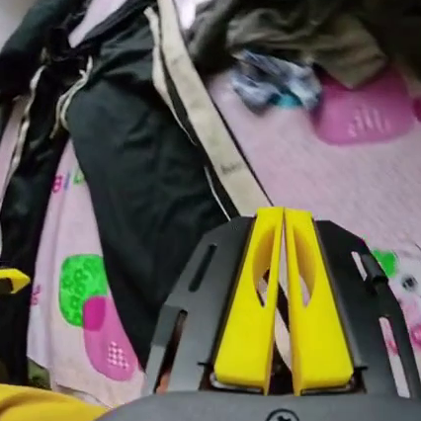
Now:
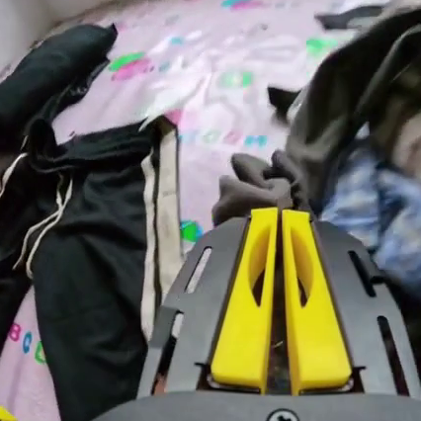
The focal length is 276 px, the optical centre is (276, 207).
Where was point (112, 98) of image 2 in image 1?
[110, 2]
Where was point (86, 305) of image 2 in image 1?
[112, 121]
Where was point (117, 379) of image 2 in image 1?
[139, 158]
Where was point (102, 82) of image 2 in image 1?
[98, 0]
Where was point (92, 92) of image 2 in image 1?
[91, 9]
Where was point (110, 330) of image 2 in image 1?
[132, 125]
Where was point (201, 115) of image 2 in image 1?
out of view
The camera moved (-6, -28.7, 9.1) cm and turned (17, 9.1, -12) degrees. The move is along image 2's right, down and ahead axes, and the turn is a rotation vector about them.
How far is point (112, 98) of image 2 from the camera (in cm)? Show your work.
Match in image 1: (110, 2)
Lens distortion: too large to triangulate
Depth ~ 77.5 cm
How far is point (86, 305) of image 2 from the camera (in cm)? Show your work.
Match in image 1: (112, 121)
Lens distortion: too large to triangulate
Depth ~ 41.0 cm
